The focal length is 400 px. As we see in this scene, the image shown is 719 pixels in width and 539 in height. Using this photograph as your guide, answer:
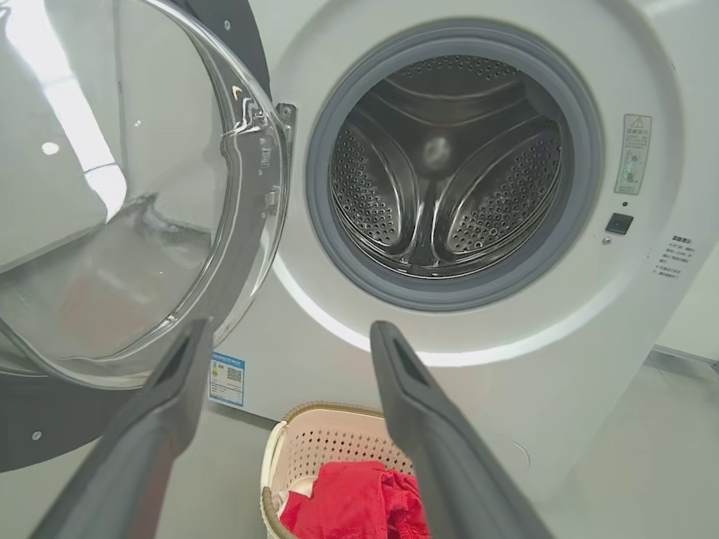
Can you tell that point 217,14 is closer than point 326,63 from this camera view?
Yes

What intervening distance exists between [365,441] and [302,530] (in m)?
0.170

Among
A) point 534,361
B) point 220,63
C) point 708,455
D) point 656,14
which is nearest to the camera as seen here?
point 220,63

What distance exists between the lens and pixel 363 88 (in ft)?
1.427

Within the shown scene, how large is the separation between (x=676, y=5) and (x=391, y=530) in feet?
1.868

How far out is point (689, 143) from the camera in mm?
418

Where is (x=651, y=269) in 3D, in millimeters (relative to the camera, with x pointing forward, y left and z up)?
(460, -304, -1)

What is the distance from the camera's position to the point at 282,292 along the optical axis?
0.545 m

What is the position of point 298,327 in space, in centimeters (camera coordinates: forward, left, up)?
(56.2, 8.6, -8.3)

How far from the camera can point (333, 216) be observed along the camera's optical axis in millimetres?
515

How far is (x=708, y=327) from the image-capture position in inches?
41.10

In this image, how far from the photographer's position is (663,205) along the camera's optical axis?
447 mm

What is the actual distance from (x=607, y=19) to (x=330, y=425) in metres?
0.542

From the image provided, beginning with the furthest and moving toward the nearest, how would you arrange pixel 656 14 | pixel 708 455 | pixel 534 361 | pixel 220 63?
pixel 708 455
pixel 534 361
pixel 656 14
pixel 220 63

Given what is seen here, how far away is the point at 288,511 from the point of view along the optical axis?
42.8 cm

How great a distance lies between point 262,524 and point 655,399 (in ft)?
2.972

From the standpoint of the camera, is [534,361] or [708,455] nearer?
[534,361]

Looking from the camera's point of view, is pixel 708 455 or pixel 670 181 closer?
pixel 670 181

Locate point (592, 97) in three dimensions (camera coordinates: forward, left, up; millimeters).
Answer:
(420, -220, 164)

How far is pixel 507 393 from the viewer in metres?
0.544

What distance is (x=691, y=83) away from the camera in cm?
39.8

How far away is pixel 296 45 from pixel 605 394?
536 millimetres

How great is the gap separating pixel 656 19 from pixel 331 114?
29.9 cm
